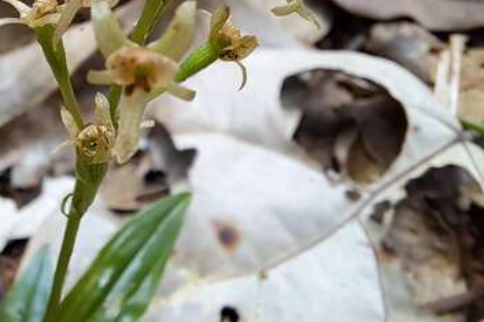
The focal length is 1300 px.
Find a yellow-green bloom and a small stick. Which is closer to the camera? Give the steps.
Yellow-green bloom: pixel (140, 67), depth ≈ 18.4 cm
Small stick: pixel (455, 70), depth ≈ 30.8 cm
Depths: 18.4 < 30.8
Closer: yellow-green bloom
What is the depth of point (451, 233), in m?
0.283
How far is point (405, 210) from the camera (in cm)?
28.6
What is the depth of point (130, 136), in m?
0.183
